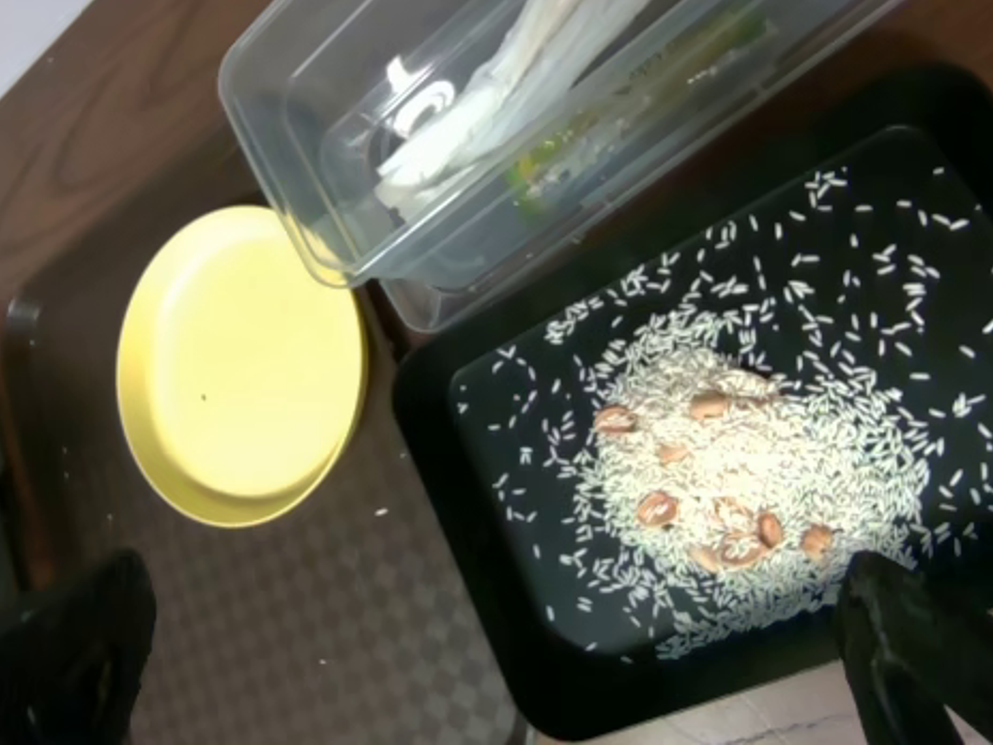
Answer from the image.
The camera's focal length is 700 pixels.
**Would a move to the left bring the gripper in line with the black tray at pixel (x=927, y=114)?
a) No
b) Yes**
a

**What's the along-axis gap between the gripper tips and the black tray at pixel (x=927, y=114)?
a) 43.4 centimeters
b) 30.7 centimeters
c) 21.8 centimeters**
c

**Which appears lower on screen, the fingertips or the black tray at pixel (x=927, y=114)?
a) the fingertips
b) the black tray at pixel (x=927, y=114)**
a

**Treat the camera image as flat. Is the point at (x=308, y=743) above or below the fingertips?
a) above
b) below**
b

